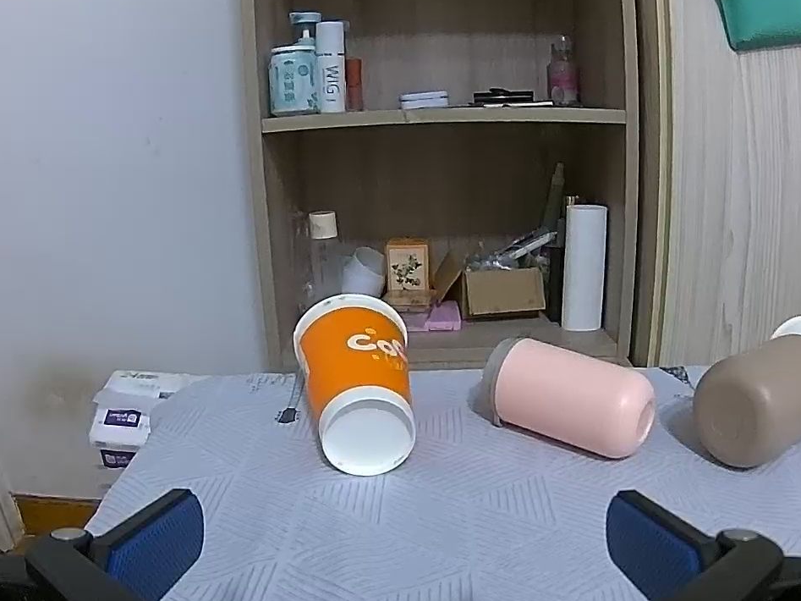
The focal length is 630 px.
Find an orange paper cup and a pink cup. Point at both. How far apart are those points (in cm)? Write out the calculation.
Orange paper cup: at (359, 395), depth ~ 38.8 cm
Pink cup: at (568, 395), depth ~ 41.1 cm
Offset across the image ~ 13.8 cm
Depth offset = 41.1 - 38.8 = 2.3 cm
Straight-line distance = sqrt(offset across the image**2 + depth offset**2) = sqrt(13.8**2 + 2.3**2) = 14.0 cm
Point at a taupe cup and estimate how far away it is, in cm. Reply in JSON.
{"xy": [759, 399], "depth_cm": 35.5}
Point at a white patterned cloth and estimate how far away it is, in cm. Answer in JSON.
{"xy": [433, 545], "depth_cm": 33.6}
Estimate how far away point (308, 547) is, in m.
0.34
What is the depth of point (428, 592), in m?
0.30
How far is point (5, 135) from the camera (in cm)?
107.5
